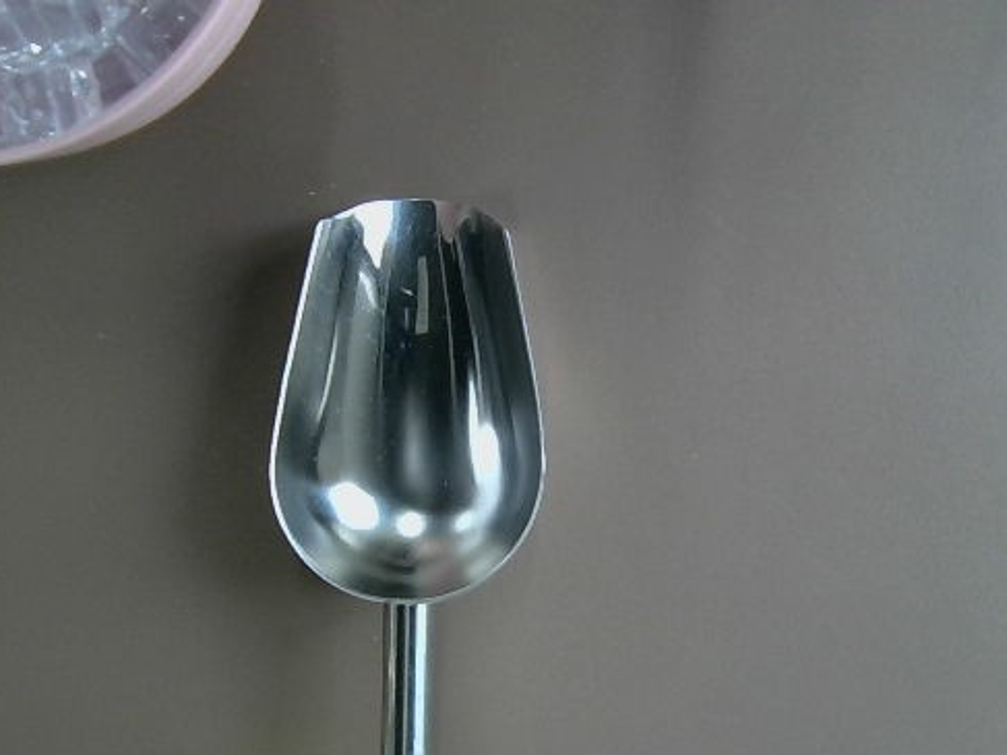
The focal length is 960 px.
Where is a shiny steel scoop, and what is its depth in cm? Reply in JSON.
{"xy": [408, 449], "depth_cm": 35.7}
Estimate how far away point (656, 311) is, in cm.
37.0
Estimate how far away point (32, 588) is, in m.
0.39
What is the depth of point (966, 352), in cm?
37.2
